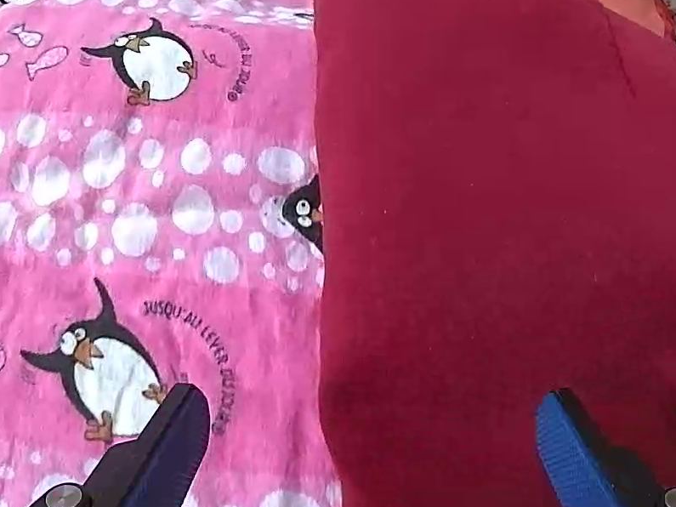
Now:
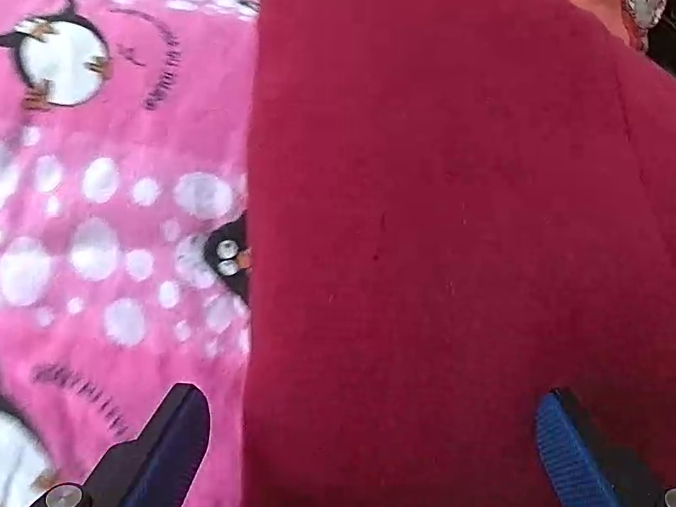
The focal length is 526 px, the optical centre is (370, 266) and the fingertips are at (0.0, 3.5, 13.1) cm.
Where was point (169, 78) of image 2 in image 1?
[246, 76]
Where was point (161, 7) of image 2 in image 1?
[231, 21]
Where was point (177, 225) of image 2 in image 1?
[260, 190]
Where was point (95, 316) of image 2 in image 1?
[196, 261]
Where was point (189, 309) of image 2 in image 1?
[273, 254]
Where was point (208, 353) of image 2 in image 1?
[291, 288]
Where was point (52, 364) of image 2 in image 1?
[159, 300]
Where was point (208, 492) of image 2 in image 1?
[292, 395]
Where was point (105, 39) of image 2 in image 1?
[190, 48]
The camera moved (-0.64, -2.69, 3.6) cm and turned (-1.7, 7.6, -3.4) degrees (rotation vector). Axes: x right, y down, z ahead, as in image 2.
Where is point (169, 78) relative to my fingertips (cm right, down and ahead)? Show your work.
Same point in image 1: (246, 76)
Lens distortion: significant, but it mostly cancels in the depth
Corrected for the turn = (246, 76) rotated by (1.7, -7.6, 3.4) degrees = (180, 40)
Parallax in y = 40 - 78 = -38 px
Pixels from centre = 40 - 266 = -226 px
Depth = (focal length * move down - pixels from centre * move ahead) / parallax = (526 * (-2.69) - (-226) * 3.6) / (-38) = (-1414.94 - (-813.6)) / (-38) = -601.34 / (-38) = 15.8 cm
Right of the camera ~ -6.6 cm
Down from the camera ~ -6.2 cm
Offset = (right, down, depth) - fingertips = (-6.6, -6.2, 15.8) - (0.0, 3.5, 13.1) = (-6.6, -9.7, 2.7) cm
Is that point where the fingertips would close? no
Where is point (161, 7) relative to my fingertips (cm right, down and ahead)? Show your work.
Same point in image 1: (231, 21)
Lens distortion: too large to triangulate
Estimated depth ~ 17.8 cm
Right of the camera ~ -8.3 cm
Down from the camera ~ -10.3 cm
Offset = (right, down, depth) - fingertips = (-8.3, -10.3, 17.8) - (0.0, 3.5, 13.1) = (-8.3, -13.8, 4.7) cm
Is that point where the fingertips would close? no
